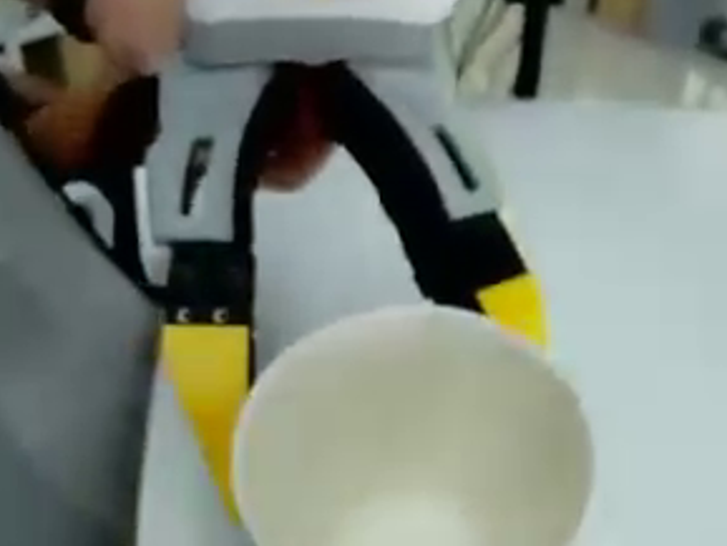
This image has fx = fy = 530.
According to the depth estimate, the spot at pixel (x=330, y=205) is 38.3 cm from the camera.
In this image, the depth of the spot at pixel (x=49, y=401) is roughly 21.7 cm.
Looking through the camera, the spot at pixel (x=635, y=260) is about 32.8 cm away.
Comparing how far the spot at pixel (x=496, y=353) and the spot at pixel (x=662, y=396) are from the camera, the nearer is the spot at pixel (x=496, y=353).
